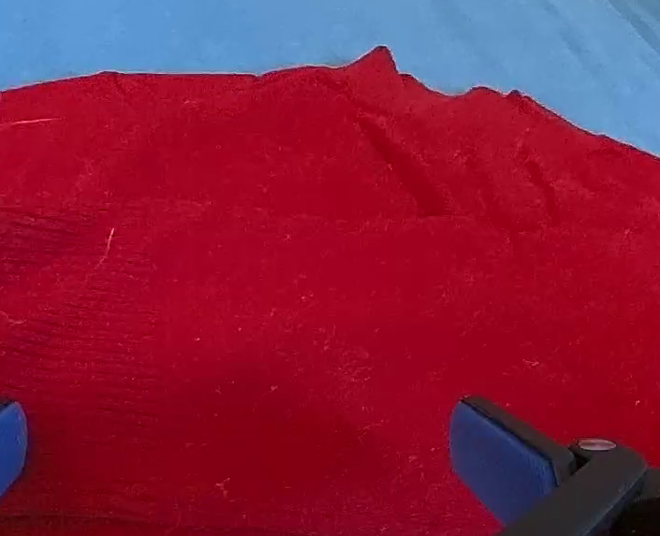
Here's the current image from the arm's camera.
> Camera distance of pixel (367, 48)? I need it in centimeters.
I'd estimate 32.3 cm.
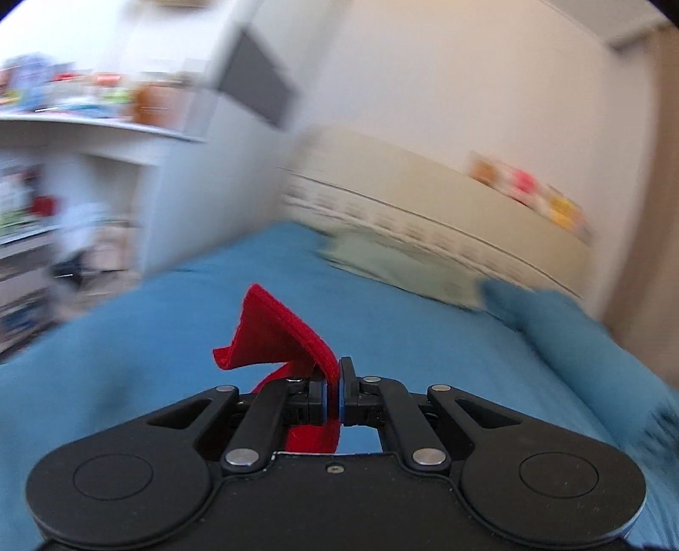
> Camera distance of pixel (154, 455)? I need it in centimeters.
I'd estimate 5.4 cm.
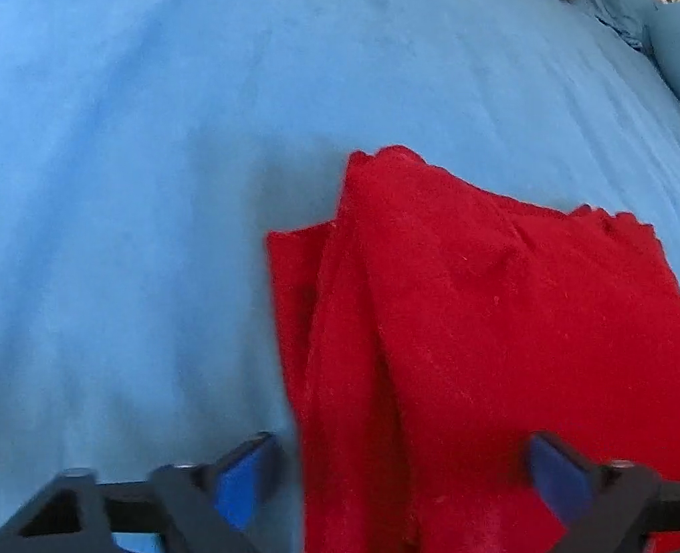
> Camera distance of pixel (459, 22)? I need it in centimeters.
I'd estimate 45.7 cm.
